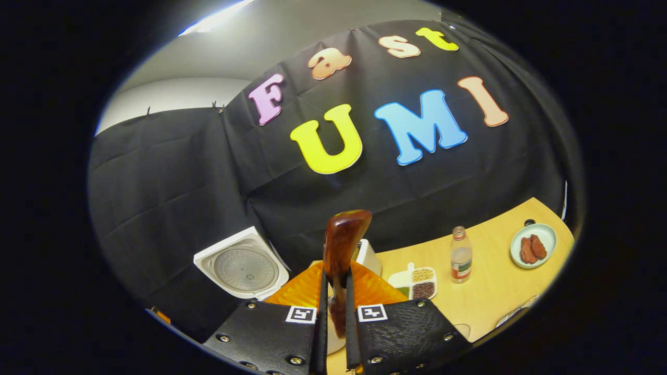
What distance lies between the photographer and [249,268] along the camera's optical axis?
1.253ft

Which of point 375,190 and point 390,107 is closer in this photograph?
point 390,107

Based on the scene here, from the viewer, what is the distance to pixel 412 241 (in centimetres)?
73.9

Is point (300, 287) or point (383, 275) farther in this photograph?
point (383, 275)

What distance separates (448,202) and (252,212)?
1163mm

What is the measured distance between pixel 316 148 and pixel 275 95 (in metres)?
0.464

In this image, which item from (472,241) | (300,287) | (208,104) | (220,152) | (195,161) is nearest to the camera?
(300,287)

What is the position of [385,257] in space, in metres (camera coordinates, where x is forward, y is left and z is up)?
(0.623, -0.209, -0.317)

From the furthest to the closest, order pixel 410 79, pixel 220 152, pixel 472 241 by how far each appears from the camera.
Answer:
pixel 220 152, pixel 410 79, pixel 472 241

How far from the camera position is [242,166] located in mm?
989

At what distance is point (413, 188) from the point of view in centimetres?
67.7

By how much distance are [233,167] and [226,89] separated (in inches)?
57.79

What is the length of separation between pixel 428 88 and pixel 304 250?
1214 mm

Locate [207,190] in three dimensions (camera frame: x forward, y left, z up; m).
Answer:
(0.850, 0.827, -0.004)

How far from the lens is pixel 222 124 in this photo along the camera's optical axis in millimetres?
1019

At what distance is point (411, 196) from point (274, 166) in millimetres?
731

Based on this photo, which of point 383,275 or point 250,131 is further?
point 250,131

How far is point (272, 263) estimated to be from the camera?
405 mm

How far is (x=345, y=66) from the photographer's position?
0.600 m

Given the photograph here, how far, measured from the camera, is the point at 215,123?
3.281ft

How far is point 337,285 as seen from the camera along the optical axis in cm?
10.8

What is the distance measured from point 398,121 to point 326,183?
0.470 meters

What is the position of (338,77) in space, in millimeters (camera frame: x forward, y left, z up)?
(635, -19, 621)
